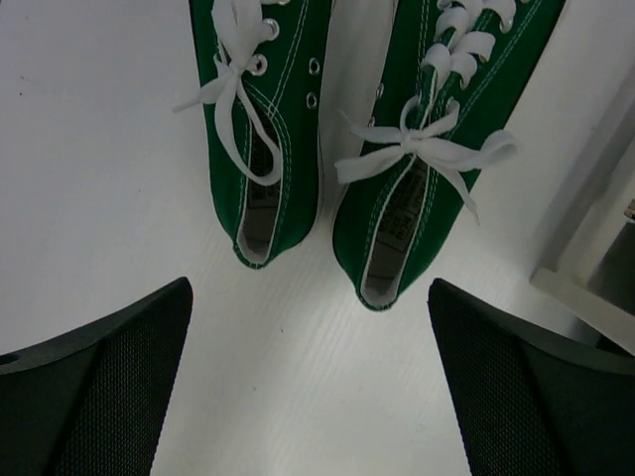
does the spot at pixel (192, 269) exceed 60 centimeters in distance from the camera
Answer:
No.
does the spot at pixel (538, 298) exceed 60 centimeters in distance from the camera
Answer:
No.
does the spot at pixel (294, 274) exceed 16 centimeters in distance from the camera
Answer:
Yes.
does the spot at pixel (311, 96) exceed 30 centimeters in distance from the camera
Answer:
No.
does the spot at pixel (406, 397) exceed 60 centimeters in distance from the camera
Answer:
No.
